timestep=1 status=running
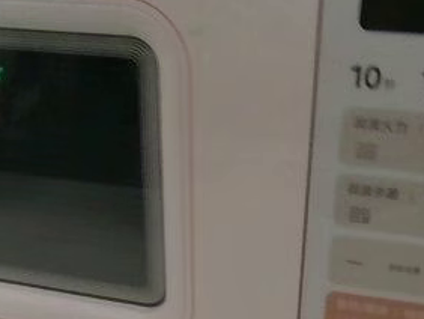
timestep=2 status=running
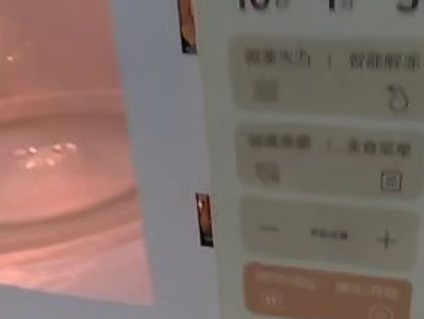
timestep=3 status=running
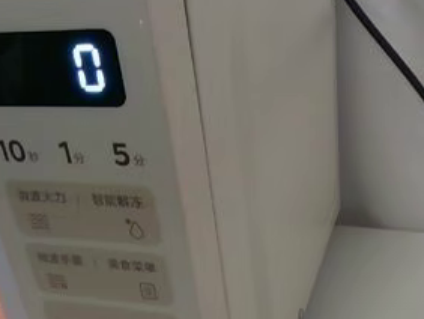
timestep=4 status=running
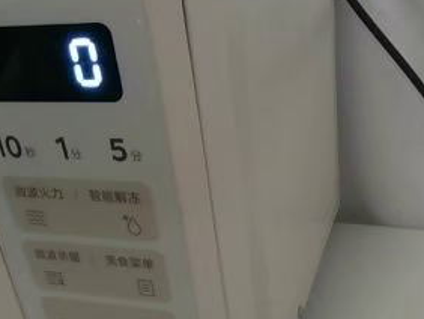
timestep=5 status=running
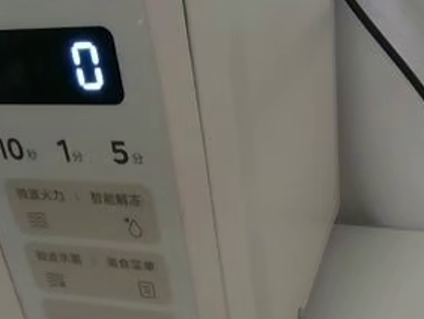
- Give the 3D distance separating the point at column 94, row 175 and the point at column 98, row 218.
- 1.7 cm
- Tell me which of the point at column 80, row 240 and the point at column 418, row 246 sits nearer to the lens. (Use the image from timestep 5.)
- the point at column 80, row 240
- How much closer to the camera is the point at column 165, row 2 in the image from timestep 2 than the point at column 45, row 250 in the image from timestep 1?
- 11.5 cm
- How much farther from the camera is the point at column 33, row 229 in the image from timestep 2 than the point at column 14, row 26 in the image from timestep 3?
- 14.7 cm
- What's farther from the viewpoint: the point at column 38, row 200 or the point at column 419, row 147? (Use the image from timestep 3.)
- the point at column 419, row 147
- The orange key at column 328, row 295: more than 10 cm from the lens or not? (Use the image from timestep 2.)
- yes
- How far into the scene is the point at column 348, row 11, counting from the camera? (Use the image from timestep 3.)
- 43.7 cm
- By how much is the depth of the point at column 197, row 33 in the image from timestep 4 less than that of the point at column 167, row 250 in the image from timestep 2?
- 3.5 cm
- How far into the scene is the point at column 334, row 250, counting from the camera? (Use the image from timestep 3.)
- 46.9 cm
